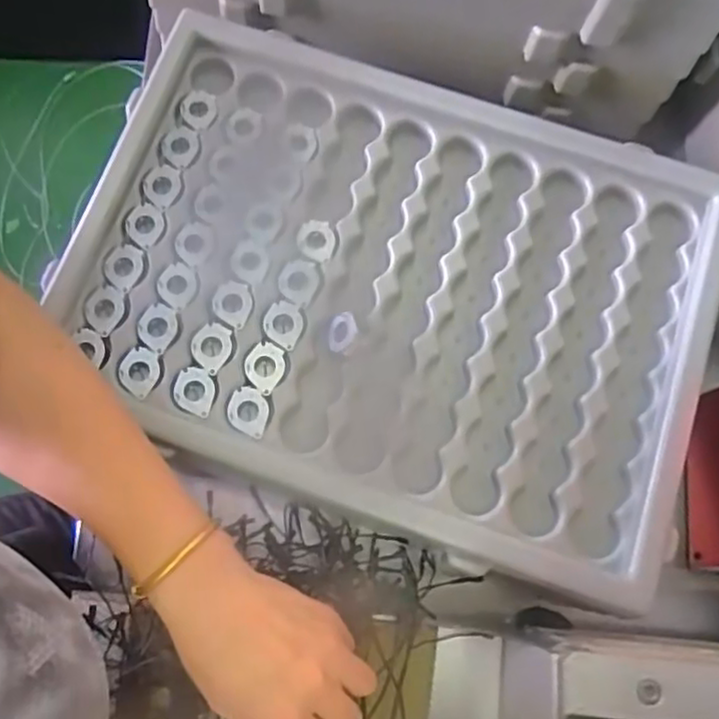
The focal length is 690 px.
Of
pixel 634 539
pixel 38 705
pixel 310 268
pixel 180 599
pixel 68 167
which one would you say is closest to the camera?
pixel 38 705

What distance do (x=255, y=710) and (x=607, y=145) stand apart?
0.401 m

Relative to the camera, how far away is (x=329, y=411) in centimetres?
42.1

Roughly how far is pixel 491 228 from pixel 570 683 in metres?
0.280

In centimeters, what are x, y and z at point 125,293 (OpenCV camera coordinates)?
(-15.0, -4.2, 43.1)

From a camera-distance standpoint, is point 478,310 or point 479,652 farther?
point 478,310

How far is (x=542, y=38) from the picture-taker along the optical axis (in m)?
0.495

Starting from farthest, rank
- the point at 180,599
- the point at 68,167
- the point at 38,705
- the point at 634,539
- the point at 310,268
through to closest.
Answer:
1. the point at 68,167
2. the point at 310,268
3. the point at 634,539
4. the point at 180,599
5. the point at 38,705

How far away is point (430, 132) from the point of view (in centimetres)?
47.9

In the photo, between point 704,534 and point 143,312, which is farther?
point 704,534

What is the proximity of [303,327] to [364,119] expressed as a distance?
0.518 ft

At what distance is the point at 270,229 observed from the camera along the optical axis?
0.449 meters

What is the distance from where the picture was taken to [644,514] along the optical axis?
0.401 metres

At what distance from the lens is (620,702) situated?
31.7 cm

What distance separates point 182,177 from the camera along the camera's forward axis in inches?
17.89

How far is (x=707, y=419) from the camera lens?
1.599ft

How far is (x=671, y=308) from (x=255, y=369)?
26.7cm

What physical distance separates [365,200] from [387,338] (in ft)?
0.314

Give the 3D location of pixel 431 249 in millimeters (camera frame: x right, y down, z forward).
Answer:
(47, -72, 458)

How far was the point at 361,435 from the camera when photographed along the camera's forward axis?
415 mm

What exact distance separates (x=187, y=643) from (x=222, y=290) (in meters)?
0.210

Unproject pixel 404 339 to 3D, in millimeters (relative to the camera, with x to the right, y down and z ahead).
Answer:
(28, -13, 440)

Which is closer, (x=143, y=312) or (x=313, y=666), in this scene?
(x=313, y=666)
